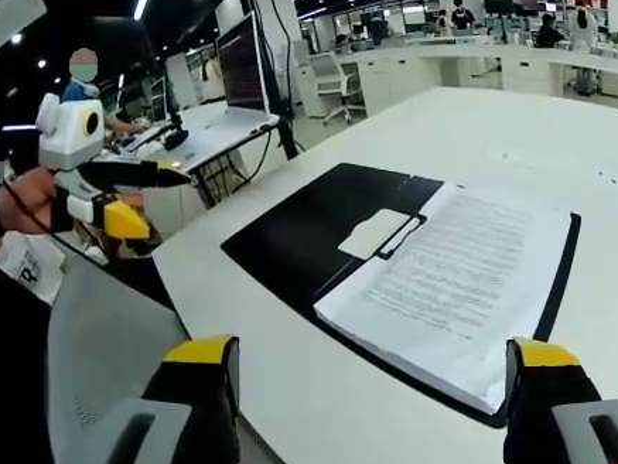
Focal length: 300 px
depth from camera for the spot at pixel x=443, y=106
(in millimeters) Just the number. 807
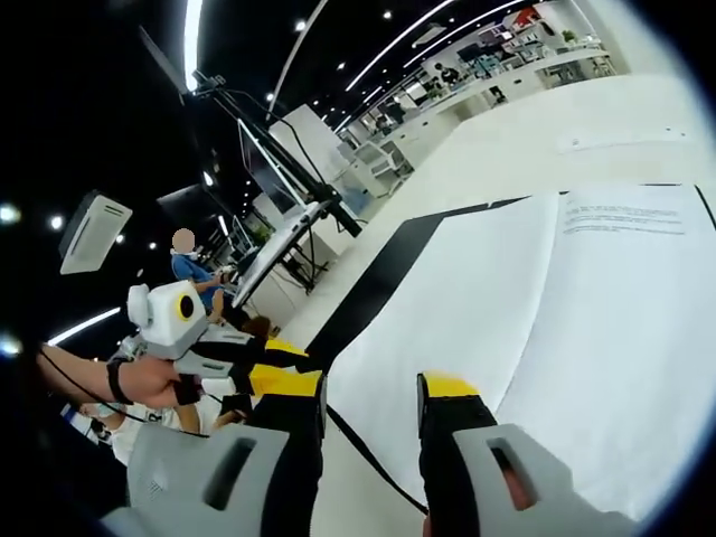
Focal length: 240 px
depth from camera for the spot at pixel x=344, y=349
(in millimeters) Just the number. 274
